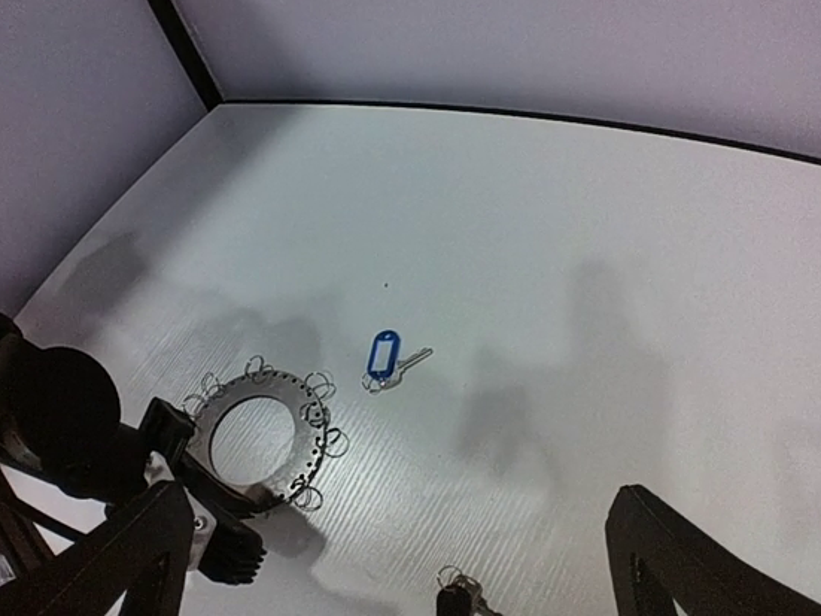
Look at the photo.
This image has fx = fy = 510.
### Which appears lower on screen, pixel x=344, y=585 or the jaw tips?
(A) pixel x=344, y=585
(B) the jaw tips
A

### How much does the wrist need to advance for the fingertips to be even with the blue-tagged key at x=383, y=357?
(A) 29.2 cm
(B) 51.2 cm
A

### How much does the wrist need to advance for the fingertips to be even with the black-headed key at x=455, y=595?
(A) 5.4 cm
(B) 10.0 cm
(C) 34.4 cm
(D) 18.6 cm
B

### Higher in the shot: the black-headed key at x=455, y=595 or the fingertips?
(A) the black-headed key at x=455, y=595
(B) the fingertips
B

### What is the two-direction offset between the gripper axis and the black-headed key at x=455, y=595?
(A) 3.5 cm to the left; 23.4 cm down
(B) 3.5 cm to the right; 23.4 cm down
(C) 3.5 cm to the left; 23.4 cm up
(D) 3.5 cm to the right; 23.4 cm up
B

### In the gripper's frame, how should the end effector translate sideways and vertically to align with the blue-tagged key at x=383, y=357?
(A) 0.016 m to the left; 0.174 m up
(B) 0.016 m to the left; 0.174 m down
B

